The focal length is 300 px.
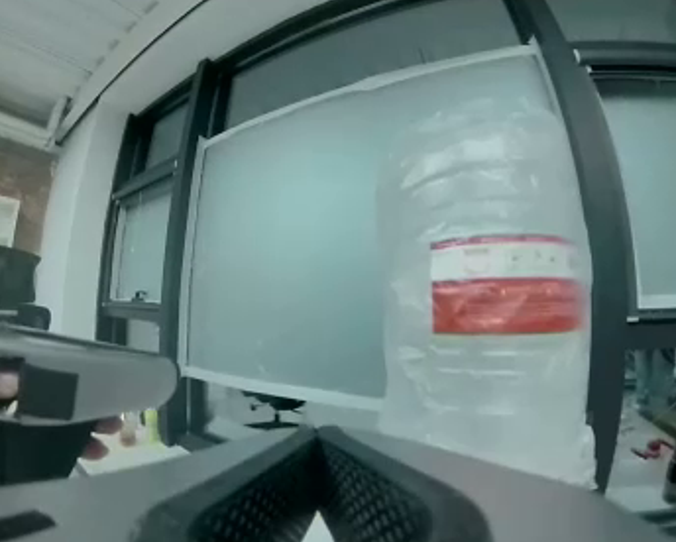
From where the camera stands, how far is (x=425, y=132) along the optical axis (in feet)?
1.020

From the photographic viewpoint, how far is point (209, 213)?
4.408ft

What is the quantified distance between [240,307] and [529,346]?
1.098 metres

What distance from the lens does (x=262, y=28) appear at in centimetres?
130.8

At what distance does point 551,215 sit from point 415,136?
16.6cm

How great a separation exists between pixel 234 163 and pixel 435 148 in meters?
1.228

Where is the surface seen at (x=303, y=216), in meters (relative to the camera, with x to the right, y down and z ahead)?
(-0.127, -0.204, 1.099)

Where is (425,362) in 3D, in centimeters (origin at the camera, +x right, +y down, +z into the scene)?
(9.1, 9.4, 29.4)

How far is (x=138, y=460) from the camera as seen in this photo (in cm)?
99.9

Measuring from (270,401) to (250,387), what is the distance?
0.329 ft

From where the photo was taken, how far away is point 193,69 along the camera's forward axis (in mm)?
1546

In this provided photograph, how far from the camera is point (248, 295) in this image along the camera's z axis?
1168 millimetres

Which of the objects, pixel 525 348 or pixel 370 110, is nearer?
pixel 525 348

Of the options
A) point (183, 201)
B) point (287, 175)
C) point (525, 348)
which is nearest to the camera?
point (525, 348)

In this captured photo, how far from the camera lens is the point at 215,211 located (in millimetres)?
1326

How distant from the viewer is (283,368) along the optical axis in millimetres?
1056

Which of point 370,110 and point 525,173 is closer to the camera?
point 525,173

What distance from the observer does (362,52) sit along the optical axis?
1.148 m

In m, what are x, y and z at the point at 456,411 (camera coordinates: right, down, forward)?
(0.120, 0.138, 0.269)

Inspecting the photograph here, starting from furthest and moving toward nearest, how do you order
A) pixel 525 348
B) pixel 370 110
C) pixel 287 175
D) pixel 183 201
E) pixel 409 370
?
pixel 183 201 → pixel 287 175 → pixel 370 110 → pixel 409 370 → pixel 525 348

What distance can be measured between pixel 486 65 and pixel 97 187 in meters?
2.336

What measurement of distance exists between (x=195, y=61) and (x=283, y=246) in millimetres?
1399

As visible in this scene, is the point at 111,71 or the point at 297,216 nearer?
the point at 297,216
